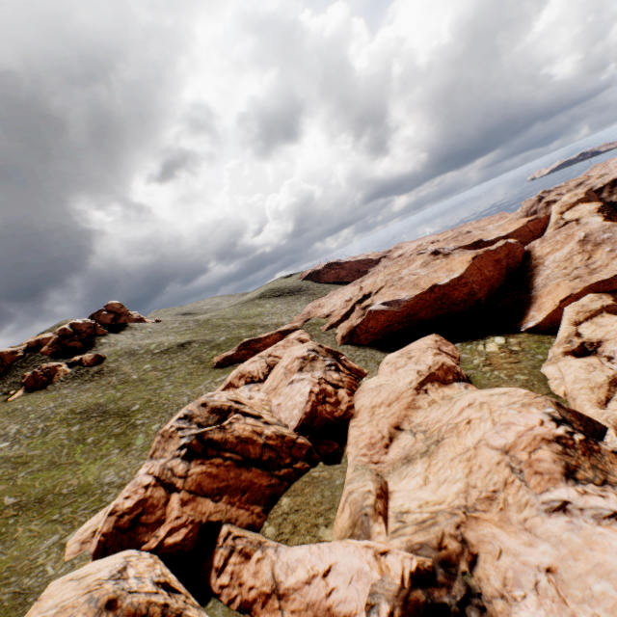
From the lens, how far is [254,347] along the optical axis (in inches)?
2190

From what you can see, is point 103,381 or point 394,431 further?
point 103,381

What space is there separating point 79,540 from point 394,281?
5526 centimetres

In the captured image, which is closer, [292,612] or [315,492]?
[292,612]

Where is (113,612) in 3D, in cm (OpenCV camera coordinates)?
(-933, 1454, 1475)

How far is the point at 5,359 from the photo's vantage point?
5997 centimetres

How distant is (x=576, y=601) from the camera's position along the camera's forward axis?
13719mm

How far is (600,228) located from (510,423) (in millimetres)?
47739

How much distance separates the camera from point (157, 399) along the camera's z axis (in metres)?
43.8

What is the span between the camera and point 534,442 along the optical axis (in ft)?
60.3

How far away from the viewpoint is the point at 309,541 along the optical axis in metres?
21.2

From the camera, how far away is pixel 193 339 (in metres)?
64.5

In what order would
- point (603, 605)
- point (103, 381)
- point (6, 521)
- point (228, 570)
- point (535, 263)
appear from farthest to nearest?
1. point (535, 263)
2. point (103, 381)
3. point (6, 521)
4. point (228, 570)
5. point (603, 605)

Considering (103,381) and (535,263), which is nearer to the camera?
(103,381)

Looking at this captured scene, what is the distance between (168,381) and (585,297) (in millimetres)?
59934

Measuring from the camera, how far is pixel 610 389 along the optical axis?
27.0m

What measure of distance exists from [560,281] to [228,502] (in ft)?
166

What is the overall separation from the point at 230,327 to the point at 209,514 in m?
50.5

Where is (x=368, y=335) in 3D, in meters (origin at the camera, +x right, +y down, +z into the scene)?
(9.88, 4.50, 50.56)

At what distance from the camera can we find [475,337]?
4462 cm

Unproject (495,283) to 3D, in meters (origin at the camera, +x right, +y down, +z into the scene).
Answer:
(33.26, -4.38, 55.00)

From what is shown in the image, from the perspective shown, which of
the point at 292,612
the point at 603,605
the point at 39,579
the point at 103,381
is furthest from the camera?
the point at 103,381

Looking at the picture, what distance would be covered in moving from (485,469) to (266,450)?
16866mm
